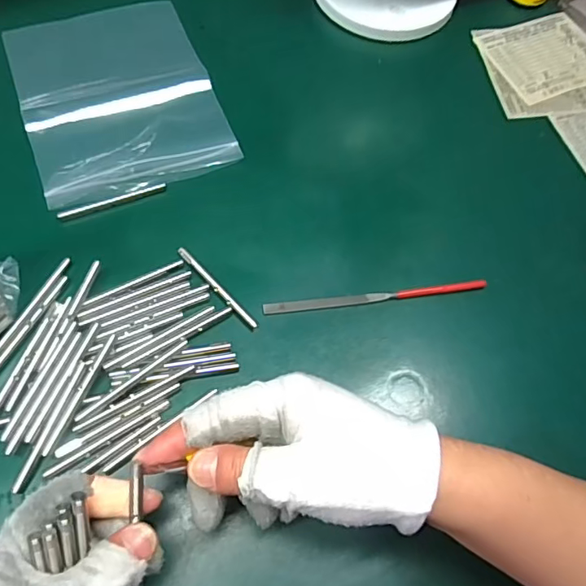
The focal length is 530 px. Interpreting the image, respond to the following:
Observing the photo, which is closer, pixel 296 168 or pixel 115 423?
pixel 115 423

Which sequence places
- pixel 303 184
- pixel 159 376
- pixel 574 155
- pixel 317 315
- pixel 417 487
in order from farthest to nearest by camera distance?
1. pixel 574 155
2. pixel 303 184
3. pixel 317 315
4. pixel 159 376
5. pixel 417 487

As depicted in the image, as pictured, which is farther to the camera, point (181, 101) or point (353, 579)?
point (181, 101)

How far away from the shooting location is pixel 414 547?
30.6 centimetres

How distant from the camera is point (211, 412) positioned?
24.6cm

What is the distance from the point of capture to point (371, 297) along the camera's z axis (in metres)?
0.368

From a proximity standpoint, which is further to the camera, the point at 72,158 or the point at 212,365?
the point at 72,158

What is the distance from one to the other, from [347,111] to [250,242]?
6.43 inches

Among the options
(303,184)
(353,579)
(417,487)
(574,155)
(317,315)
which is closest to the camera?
(417,487)

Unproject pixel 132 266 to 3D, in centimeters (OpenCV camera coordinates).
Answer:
(-11.3, -1.9, 36.6)

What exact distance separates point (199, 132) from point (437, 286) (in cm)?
21.7

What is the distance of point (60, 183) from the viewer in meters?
0.377

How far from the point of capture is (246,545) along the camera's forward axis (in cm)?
29.5

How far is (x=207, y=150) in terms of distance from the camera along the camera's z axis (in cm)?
40.3

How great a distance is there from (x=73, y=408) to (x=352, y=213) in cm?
23.6

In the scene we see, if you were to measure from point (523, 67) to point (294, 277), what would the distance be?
312mm

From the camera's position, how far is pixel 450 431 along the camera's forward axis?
1.102ft

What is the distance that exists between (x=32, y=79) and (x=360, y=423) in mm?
389

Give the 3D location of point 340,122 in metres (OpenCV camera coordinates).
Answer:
(0.041, -0.147, 0.453)

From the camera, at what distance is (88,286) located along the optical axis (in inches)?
13.37

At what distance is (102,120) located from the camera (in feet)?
1.340

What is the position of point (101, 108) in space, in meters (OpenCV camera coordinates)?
(-0.153, -0.147, 0.412)

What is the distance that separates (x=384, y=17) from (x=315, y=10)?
6.5 centimetres
